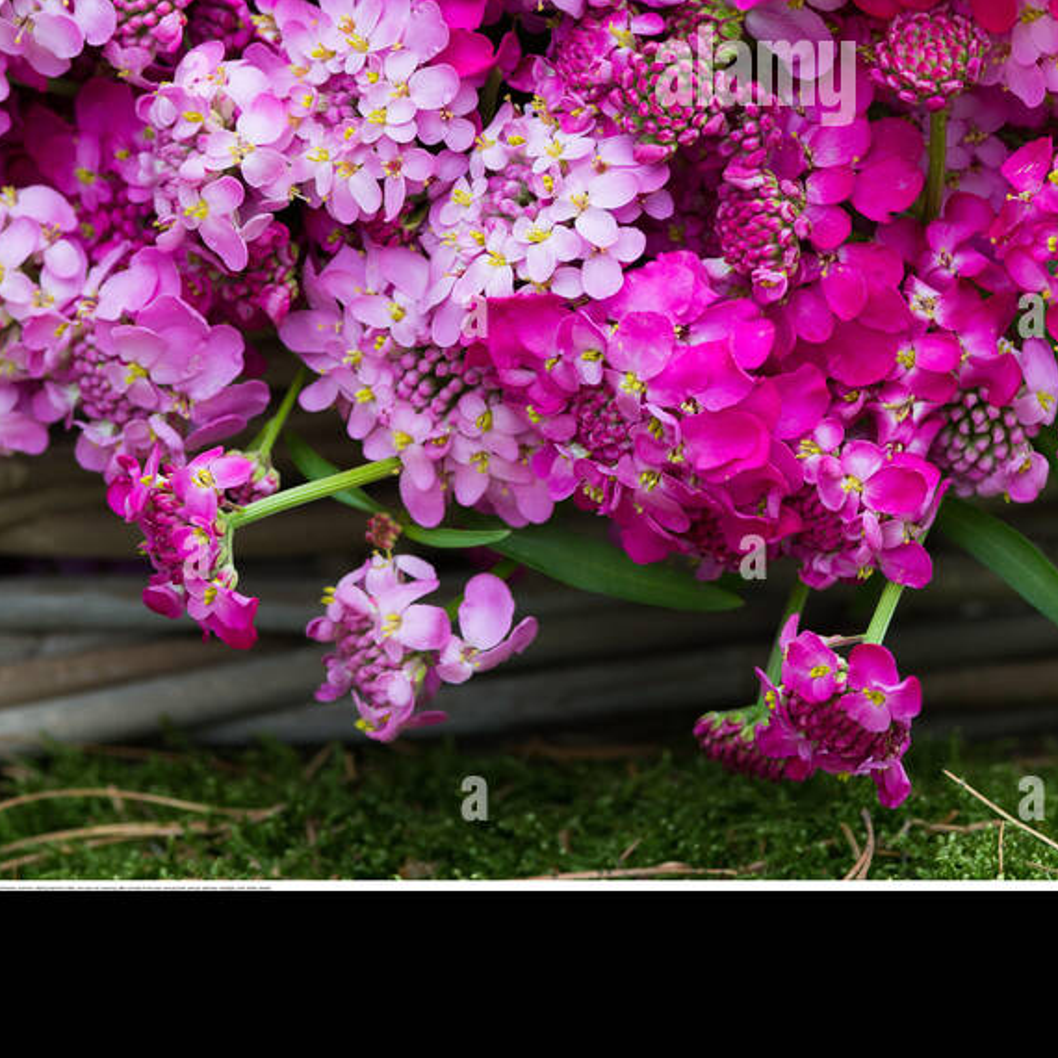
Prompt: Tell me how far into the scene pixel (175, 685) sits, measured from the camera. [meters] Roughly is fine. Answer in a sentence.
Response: Along the camera's viewing axis, pixel (175, 685) is 0.44 m out.

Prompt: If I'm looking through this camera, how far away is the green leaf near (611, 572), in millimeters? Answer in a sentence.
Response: The camera sees the green leaf near (611, 572) at a depth of 382 mm.

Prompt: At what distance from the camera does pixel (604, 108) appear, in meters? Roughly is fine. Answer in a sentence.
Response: The depth of pixel (604, 108) is 0.36 m.

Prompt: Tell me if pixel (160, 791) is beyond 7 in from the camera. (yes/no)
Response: Yes.

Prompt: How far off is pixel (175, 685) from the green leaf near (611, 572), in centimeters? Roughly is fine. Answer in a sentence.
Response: Taking depth into account, the green leaf near (611, 572) and pixel (175, 685) are 9 cm apart.

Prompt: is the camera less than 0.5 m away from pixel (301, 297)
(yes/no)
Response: Yes.

